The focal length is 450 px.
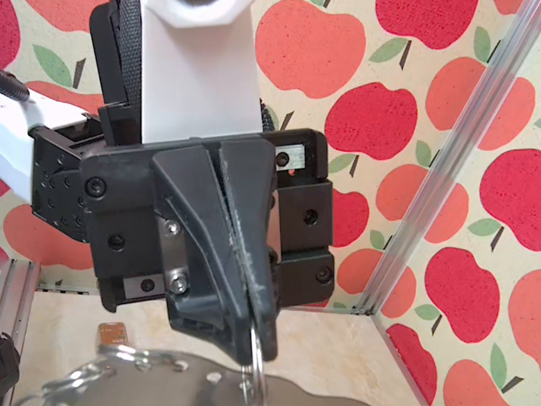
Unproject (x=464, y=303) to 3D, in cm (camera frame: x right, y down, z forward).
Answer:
(36.0, 17.9, 85.2)

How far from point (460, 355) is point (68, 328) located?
70.1 centimetres

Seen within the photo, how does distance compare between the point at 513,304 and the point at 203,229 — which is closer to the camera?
the point at 203,229

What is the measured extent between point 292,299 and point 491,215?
756 millimetres

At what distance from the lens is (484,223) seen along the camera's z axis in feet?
2.776

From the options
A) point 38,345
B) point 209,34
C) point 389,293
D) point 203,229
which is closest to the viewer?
point 203,229

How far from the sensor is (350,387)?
2.709ft

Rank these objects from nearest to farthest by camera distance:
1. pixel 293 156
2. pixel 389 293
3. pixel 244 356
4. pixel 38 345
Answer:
pixel 244 356
pixel 293 156
pixel 38 345
pixel 389 293

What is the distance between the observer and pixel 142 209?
174 mm

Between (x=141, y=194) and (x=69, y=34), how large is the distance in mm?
575

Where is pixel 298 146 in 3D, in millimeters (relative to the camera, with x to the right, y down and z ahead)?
(11, -22, 195)

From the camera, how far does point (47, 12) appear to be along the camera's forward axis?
61.8 centimetres

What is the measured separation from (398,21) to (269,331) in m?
0.748

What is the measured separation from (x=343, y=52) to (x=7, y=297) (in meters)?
0.677

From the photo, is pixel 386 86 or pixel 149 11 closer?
pixel 149 11

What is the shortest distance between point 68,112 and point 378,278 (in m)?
0.856

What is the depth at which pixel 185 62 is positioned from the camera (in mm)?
166

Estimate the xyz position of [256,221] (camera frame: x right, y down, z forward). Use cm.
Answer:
(-0.5, 0.6, 13.5)

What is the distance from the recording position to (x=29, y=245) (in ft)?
2.570

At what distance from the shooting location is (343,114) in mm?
820

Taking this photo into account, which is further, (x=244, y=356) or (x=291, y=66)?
(x=291, y=66)

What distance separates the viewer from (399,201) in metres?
0.962

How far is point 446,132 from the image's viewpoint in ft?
2.966
